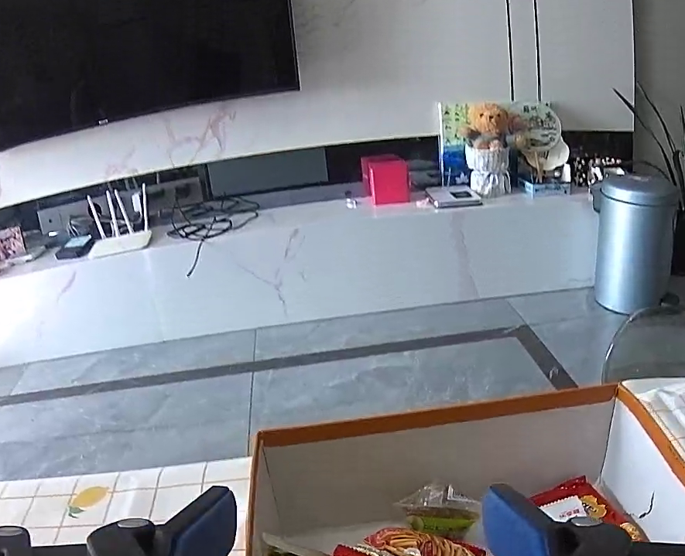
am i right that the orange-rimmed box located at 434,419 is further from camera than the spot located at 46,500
No.
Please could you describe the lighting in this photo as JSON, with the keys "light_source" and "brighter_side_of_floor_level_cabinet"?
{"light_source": "appears to be daylight", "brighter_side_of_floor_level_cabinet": "left"}
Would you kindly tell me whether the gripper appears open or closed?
Open, with its jaws apart.
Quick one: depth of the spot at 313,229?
5 feet.
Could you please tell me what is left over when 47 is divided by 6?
The remainder is 5, because 6 times 7 is 42.
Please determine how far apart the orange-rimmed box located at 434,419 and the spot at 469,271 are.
5 feet.
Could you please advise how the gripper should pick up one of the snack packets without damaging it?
Pinch it gently by an edge.
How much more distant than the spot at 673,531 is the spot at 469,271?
5 feet.
